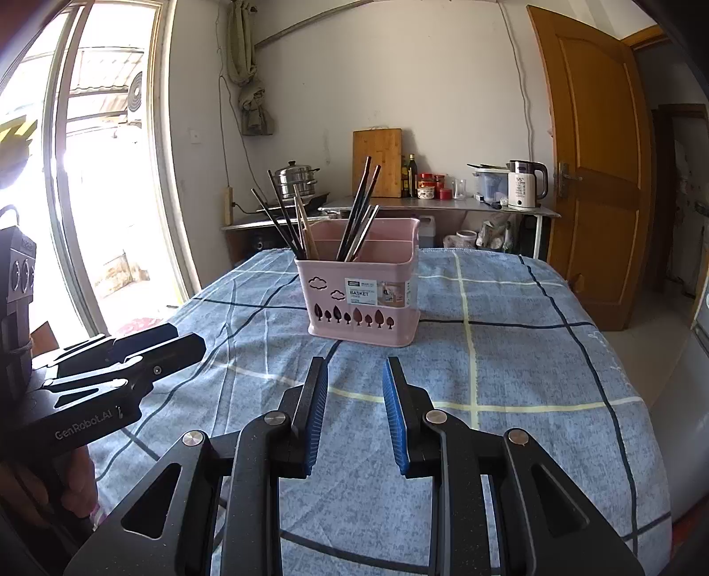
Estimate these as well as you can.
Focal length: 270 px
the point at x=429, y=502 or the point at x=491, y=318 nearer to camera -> point at x=429, y=502
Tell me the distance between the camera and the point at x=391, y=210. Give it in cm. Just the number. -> 152.9
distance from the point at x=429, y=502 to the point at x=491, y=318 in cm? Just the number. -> 27.8
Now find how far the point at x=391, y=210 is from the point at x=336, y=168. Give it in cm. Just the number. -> 48.6
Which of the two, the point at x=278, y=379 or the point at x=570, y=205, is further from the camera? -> point at x=570, y=205
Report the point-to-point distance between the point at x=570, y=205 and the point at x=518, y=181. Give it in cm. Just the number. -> 36.7
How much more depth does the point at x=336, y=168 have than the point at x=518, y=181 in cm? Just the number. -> 64.5
